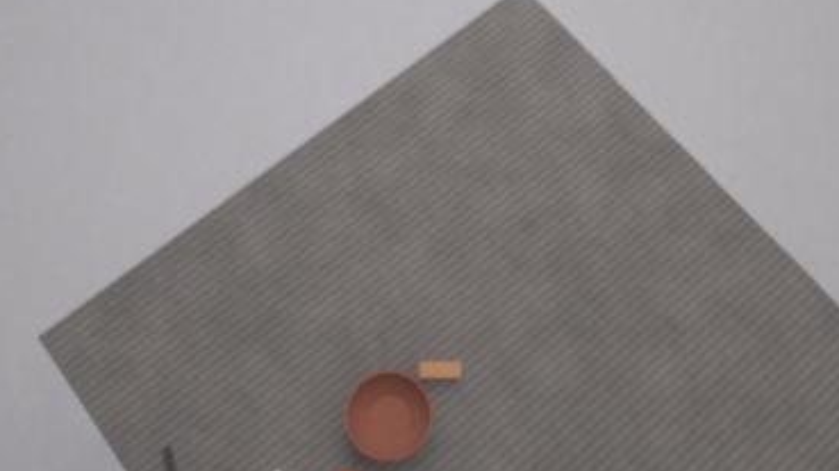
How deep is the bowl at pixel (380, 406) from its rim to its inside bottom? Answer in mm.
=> 27
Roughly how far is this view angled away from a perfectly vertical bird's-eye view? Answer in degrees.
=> 16
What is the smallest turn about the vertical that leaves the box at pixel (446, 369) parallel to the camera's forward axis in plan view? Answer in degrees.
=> 88
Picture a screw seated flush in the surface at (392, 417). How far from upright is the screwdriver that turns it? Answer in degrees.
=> 0
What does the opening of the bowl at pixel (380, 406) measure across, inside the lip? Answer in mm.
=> 101
